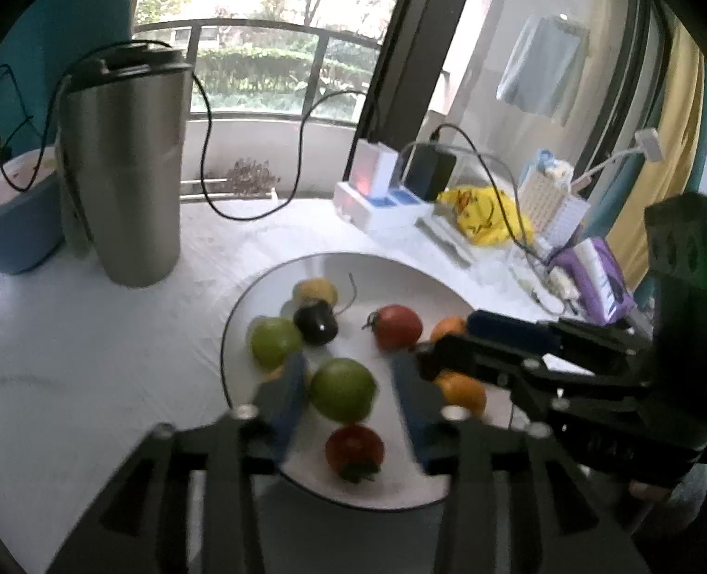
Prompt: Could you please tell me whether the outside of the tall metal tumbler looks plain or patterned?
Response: Plain, with a metallic finish.

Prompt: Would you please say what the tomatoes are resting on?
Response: The tomatoes are resting on a round, light-coloured plate.

Prompt: Find which of the spot at pixel column 256, row 79 and the spot at pixel column 552, row 300 lies farther from the camera. Reply in plain English.
Response: I'd go with the spot at pixel column 256, row 79.

Prompt: nearer the camera? the green fruit seen at column 343, row 389 or the plate seen at column 237, row 323
Reply in plain English.
Response: The green fruit.

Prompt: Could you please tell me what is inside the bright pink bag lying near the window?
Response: The bag near the window is yellow, not pink; its contents can't be seen.

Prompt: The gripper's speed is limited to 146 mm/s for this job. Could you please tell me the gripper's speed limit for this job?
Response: 146 mm/s.

